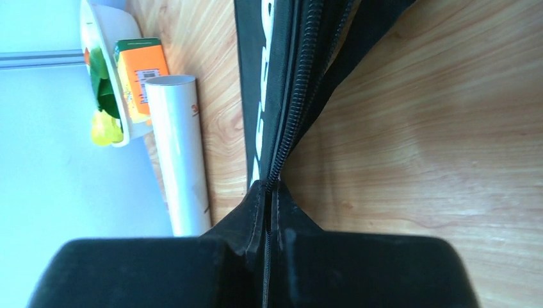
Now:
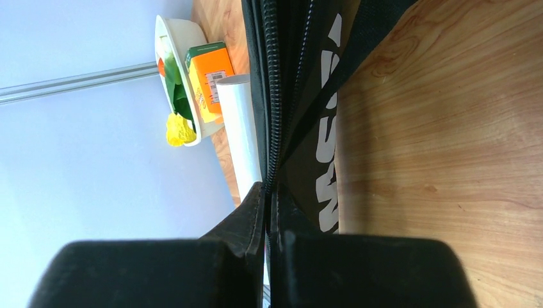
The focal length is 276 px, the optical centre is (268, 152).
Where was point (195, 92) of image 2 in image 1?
[124, 89]
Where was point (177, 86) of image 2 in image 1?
[102, 80]
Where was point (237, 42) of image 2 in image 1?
[172, 41]
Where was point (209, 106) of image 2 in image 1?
[138, 105]
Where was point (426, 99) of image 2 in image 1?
[346, 119]
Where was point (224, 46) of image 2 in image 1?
[159, 43]
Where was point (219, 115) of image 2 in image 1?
[149, 116]
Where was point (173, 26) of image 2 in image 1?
[102, 14]
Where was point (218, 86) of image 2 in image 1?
[147, 85]
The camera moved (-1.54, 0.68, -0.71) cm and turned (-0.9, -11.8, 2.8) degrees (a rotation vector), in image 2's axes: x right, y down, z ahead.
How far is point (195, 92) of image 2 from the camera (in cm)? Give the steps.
Same point in image 1: (124, 89)
Lens distortion: small
Without the rotation = (124, 89) rotated by (0.9, 11.8, -2.8) degrees = (187, 95)
Shift in x = 187 - 195 = -8 px, too small to triangulate
Depth by eye ≈ 51.7 cm
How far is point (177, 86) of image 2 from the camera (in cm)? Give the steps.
Same point in image 1: (102, 80)
Lens distortion: small
Without the rotation = (102, 80) rotated by (0.9, 11.8, -2.8) degrees = (168, 88)
Shift in x = 168 - 177 = -9 px, too small to triangulate
Depth by eye ≈ 53.5 cm
